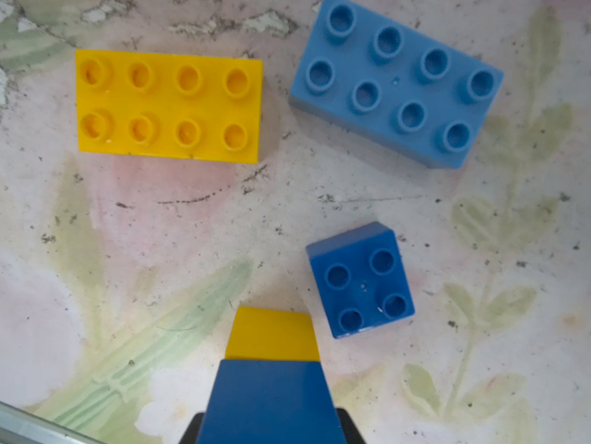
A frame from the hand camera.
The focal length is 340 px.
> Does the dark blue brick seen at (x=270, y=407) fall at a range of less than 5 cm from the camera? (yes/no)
No
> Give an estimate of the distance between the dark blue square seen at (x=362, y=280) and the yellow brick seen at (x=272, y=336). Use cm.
Roughly 3.8 cm
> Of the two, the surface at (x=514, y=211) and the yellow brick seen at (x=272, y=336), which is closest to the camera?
The yellow brick seen at (x=272, y=336)
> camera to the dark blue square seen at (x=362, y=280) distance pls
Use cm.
Roughly 12.6 cm
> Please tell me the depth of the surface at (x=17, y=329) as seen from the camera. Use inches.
Roughly 5.6 in
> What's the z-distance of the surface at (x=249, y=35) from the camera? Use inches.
Roughly 5.1 in
